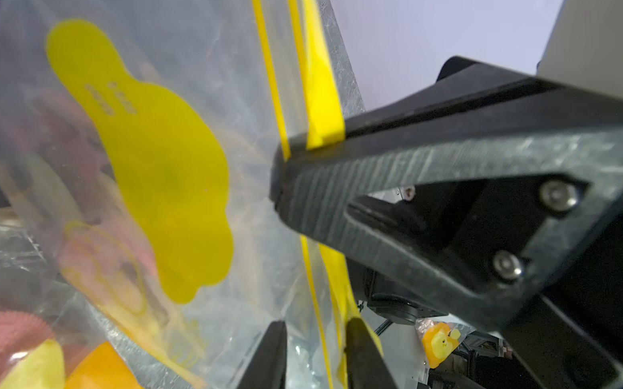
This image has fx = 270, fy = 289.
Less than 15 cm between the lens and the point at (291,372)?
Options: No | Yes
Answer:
Yes
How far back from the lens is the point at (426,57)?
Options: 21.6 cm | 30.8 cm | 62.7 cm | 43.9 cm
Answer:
43.9 cm
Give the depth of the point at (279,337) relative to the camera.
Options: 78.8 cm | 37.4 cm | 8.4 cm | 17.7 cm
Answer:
8.4 cm
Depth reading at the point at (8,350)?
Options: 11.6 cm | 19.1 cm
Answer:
11.6 cm
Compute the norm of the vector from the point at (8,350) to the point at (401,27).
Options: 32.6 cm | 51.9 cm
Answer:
51.9 cm
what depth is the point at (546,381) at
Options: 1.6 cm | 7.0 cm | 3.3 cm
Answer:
7.0 cm
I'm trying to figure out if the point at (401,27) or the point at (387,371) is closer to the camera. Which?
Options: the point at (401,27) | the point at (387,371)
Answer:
the point at (387,371)
